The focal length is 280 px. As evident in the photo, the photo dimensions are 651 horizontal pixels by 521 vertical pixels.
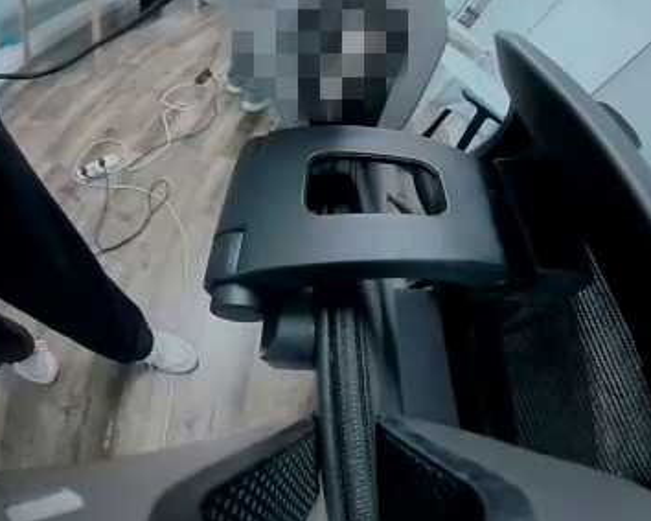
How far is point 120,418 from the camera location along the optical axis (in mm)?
642

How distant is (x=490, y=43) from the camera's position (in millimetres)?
1926

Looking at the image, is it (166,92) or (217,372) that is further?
(166,92)

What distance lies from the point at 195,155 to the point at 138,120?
365mm

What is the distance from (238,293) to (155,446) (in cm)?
87.5

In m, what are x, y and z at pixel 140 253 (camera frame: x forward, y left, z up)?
(0.899, 0.647, 0.036)

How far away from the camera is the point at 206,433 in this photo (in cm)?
71.5

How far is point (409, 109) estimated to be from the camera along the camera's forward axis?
5.83 inches

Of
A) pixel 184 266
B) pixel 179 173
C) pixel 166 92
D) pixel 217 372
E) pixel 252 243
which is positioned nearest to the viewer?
pixel 252 243

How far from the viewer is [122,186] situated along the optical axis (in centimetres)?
97.7

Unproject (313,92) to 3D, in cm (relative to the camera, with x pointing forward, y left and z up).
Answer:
(14.8, 0.8, 9.5)

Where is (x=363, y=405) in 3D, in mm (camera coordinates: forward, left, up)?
(93, -13, -53)

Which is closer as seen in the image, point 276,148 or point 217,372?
point 276,148

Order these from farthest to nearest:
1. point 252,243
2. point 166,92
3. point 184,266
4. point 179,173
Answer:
point 166,92, point 179,173, point 184,266, point 252,243

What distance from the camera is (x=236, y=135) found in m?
1.328

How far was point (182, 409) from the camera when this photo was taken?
72.6 centimetres

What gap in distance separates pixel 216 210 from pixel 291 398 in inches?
30.12

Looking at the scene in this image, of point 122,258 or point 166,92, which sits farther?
point 166,92

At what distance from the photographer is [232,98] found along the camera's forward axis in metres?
1.451

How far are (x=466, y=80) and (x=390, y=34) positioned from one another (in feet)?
4.628

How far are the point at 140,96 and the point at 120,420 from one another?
1.458 m

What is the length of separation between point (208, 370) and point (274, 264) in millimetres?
859

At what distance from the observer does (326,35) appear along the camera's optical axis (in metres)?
0.127
